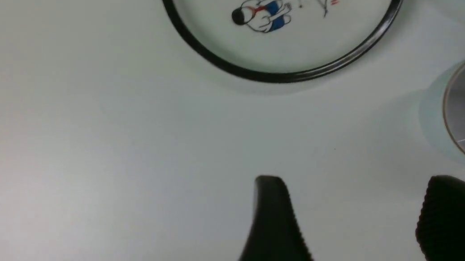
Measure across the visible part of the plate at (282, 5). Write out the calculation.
True span ≈ 17.6 cm
Edge pixels: (166, 10), (398, 10)
Span in the image = 398 - 166 = 232 px
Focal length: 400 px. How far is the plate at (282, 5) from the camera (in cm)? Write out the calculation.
Distance from the camera = focal length * true span / span in the image = 400 * 17.6 / 232 = 30.3 cm
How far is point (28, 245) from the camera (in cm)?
33.7
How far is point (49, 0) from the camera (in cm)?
35.6
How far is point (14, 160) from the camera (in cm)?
34.5
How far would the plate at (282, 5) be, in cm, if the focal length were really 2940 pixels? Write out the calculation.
Distance from the camera = focal length * true span / span in the image = 2940 * 17.6 / 232 = 223.0 cm
